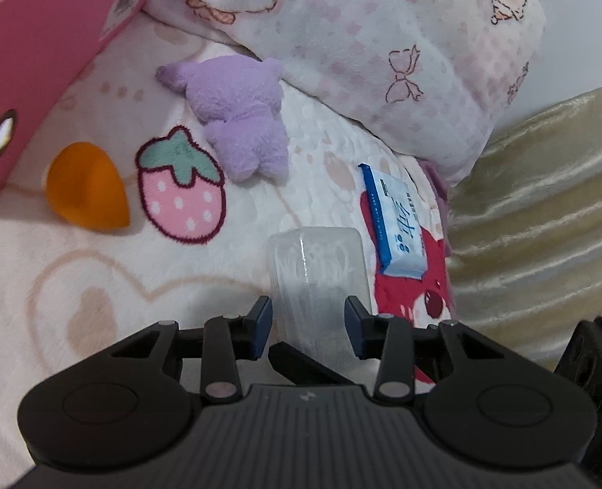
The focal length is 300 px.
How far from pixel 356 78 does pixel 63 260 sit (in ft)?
0.987

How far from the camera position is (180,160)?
0.575 feet

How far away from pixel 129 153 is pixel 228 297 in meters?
0.107

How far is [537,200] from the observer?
1.825ft

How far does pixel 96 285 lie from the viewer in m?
0.123

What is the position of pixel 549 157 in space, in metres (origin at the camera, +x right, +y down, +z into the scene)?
(0.626, -0.213, 0.524)

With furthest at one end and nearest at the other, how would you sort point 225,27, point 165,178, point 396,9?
point 396,9
point 225,27
point 165,178

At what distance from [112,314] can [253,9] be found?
0.831 feet

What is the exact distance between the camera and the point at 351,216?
0.275 meters

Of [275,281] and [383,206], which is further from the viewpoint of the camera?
[383,206]

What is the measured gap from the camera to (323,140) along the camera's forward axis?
0.915ft

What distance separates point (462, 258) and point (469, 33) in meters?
0.584

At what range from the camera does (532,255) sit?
0.530 metres

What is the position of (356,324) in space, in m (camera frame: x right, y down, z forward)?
(0.022, 0.032, 0.115)

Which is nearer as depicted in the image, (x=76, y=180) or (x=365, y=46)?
(x=76, y=180)

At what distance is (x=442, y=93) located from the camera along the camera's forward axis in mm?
303

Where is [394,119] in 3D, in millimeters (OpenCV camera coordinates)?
(113, -151, 322)

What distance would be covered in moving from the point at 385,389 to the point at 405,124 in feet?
1.125

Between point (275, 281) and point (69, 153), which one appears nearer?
point (69, 153)

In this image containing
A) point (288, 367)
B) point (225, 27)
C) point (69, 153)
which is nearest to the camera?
point (69, 153)

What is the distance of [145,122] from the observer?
0.162 m

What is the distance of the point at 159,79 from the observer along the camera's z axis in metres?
0.174

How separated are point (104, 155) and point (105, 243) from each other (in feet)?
0.150
